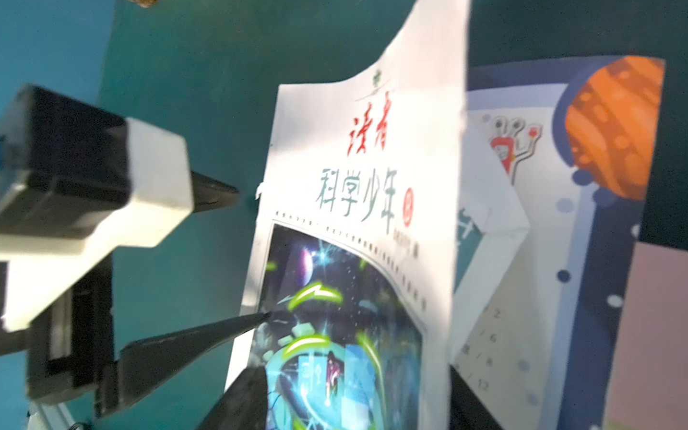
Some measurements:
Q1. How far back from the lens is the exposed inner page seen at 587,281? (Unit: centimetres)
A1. 11.4 cm

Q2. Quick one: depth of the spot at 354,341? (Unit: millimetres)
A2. 163 mm

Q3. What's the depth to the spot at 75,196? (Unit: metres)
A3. 0.091 m

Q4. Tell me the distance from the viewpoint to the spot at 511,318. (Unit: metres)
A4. 0.125 m

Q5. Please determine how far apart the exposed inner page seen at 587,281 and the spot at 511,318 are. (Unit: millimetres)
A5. 28 mm

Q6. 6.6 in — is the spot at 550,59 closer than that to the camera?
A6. yes

